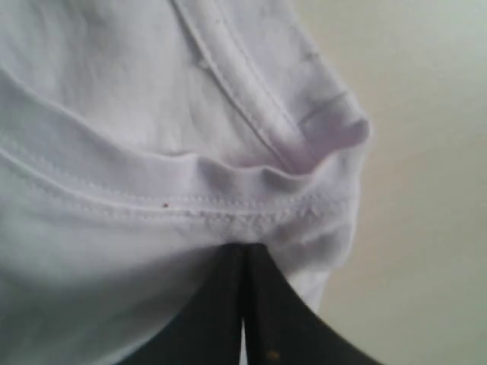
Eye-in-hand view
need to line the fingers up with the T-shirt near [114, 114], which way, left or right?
Should be left.

